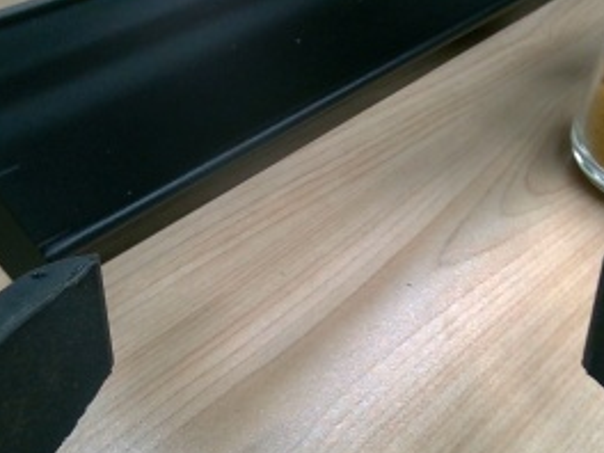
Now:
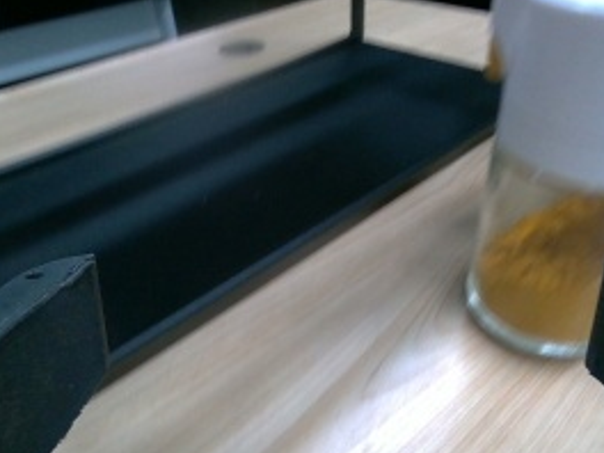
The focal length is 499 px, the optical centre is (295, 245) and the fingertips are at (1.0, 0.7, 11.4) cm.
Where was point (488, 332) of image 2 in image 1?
[600, 191]
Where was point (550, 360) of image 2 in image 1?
out of view
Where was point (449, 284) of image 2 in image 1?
[541, 140]
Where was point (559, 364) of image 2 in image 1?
out of view
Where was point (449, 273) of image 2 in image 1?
[540, 127]
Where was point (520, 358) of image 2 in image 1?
out of view
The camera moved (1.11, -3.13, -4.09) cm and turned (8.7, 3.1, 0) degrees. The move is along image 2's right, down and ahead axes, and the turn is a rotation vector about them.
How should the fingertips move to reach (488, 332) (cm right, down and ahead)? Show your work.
Same point in image 1: (600, 191)
Lens distortion: small
Corrected for the turn = (600, 191) rotated by (-8.7, -3.1, 0) degrees = (563, 267)
Disparity in x = 563 - 488 = 75 px
Pixels from centre = 563 - 295 = 268 px
Depth = (focal length × move right - pixels from centre × move ahead) / disparity = (499 × 1.11 - 268 × (-4.09)) / 75 = (553.89 - (-1096.12)) / 75 = 1650.01 / 75 = 22.0 cm
Right of the camera = (x - centre x) × depth / focal length = (488 - 295) × 22.0 / 499 = 8.5 cm
Down from the camera = (y - centre y) × depth / focal length = (332 - 245) × 22.0 / 499 = 3.8 cm
Offset = (right, down, depth) - fingertips = (8.5, 3.8, 22.0) - (1.0, 0.7, 11.4) = (7.5, 3.1, 10.6) cm
Between the fingers? no
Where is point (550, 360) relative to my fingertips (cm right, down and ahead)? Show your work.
Same point in image 1: out of view, so can't triangulate
Depth by eye ≈ 21.2 cm
Right of the camera = (x - centre x) × depth / focal length = (550 - 295) × 21.2 / 499 = 10.8 cm
Down from the camera = (y - centre y) × depth / focal length = (360 - 245) × 21.2 / 499 = 4.9 cm
Offset = (right, down, depth) - fingertips = (10.8, 4.9, 21.2) - (1.0, 0.7, 11.4) = (9.8, 4.2, 9.8) cm
Between the fingers? no
